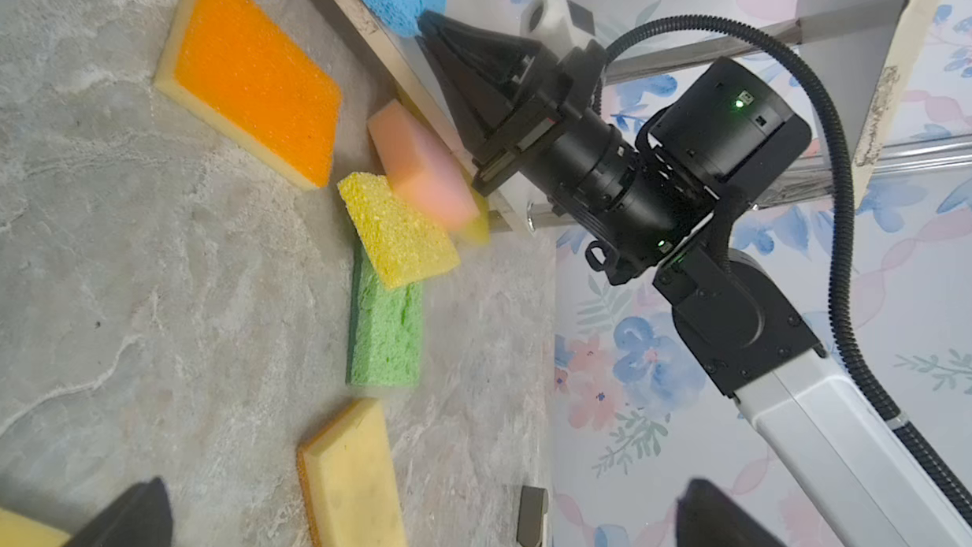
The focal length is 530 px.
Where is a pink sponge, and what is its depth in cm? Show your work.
Location: (426, 178)
Edge pixels: (376, 114), (464, 225)
Size in the image = √((464 - 376)² + (225 - 114)²) = 142 px
Physical size ≈ 11.6 cm
Distance from the camera = focal length × physical size / size in the image = 530 × 11.6 / 142 = 43.3 cm
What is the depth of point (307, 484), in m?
0.313
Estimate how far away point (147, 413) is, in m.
0.239
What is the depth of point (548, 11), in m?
0.372
